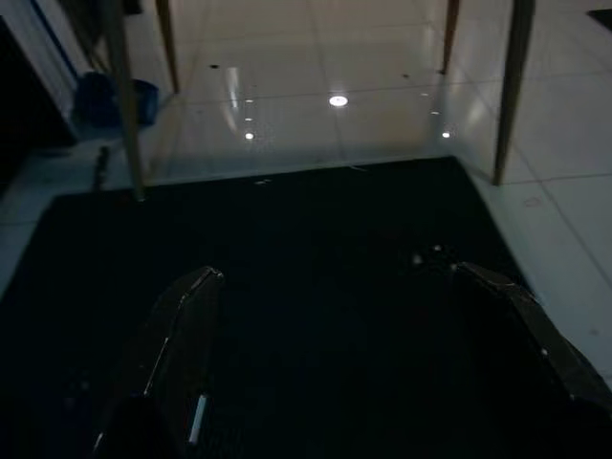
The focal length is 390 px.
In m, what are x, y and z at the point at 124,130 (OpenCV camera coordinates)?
(-0.480, -0.250, 1.007)

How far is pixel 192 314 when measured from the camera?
0.086 m

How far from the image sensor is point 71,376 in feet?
2.736

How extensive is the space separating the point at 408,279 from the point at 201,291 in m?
0.893

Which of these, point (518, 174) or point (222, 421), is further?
point (518, 174)

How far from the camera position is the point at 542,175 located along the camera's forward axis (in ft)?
3.806

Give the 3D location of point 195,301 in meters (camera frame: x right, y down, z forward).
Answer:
(-0.026, 0.017, 0.089)

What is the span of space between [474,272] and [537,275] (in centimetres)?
99.5

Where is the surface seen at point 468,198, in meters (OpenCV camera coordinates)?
(0.444, -0.081, 1.103)

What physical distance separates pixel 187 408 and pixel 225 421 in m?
0.777

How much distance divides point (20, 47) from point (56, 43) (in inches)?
6.73

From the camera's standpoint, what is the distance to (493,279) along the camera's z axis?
93 millimetres

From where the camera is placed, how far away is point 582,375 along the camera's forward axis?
0.067 meters

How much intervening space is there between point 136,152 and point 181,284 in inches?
42.68

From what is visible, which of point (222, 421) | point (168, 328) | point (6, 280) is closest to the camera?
point (168, 328)

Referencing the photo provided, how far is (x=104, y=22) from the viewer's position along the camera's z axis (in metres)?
0.843

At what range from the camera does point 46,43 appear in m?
1.250

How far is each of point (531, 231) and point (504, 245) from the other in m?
0.098

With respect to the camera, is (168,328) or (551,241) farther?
(551,241)

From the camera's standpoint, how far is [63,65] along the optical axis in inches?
52.12

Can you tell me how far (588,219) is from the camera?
1048mm

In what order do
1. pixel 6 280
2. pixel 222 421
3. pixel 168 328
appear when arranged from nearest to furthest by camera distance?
pixel 168 328 → pixel 222 421 → pixel 6 280
